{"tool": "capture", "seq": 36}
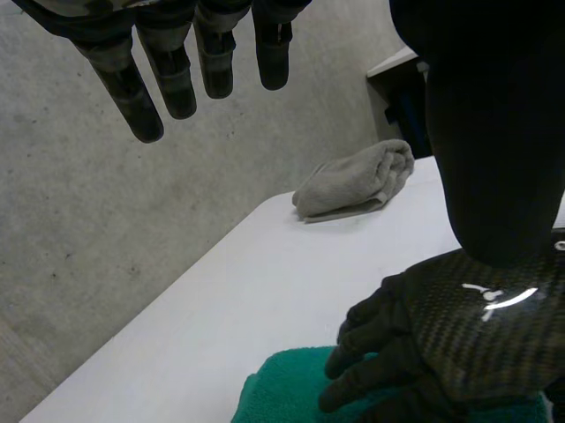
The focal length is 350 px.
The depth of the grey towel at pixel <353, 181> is 586 mm.
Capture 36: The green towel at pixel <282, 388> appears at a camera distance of 277 mm.
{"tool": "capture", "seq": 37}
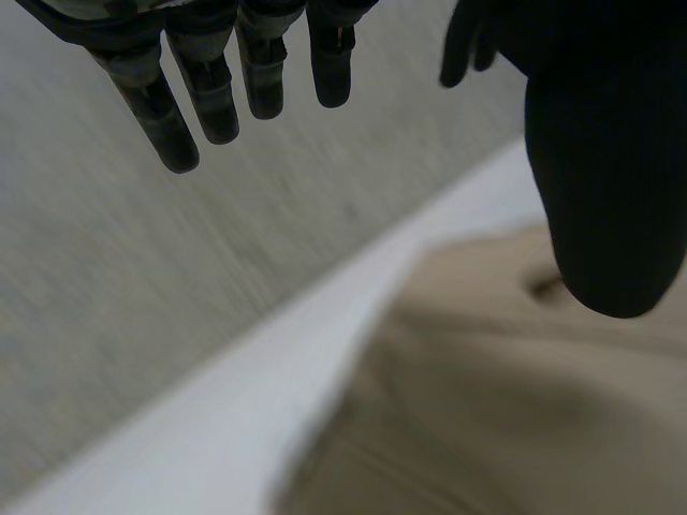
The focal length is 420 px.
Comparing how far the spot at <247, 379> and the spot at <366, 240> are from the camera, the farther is the spot at <366, 240>.
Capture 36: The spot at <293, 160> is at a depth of 1131 mm.
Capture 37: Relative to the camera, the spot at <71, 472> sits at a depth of 517 mm.
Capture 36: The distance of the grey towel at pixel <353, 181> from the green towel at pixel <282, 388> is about 385 mm.
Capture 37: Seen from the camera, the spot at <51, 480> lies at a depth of 529 mm.
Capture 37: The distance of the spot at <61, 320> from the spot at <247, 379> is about 271 mm.
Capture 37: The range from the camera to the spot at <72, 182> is 546 mm.
